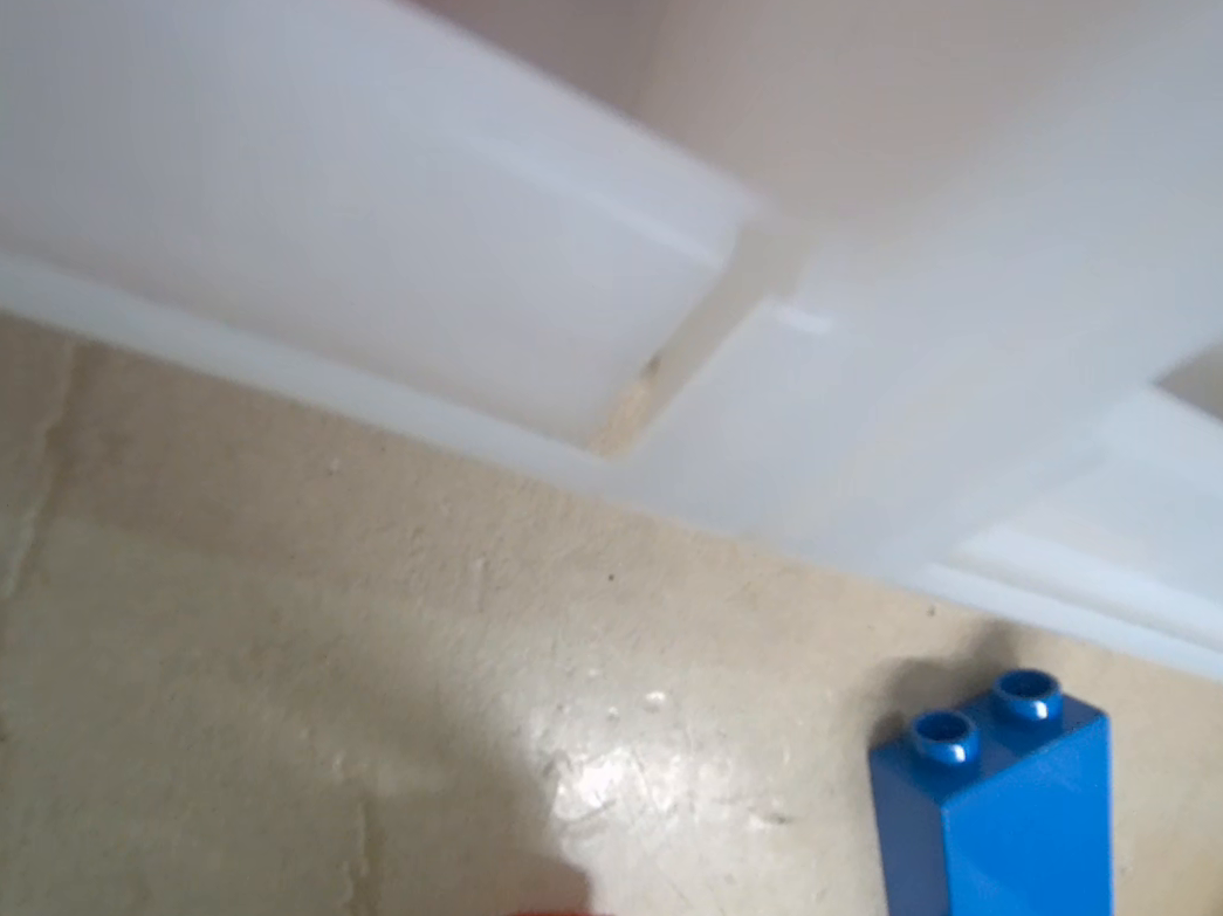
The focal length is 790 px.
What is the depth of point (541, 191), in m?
0.045
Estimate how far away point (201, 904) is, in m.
0.095
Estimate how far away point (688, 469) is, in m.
0.061
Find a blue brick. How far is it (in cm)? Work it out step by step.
Position in the image: (991, 787)
Endpoints: (882, 853), (1109, 824)
Size in pixels = sqrt((1109 - 882)**2 + (853 - 824)**2) = 229 px
Physical size ~ 3.5 cm
Depth = focal length * physical size / size in pixels = 790 * 3.5 / 229 = 12.1 cm
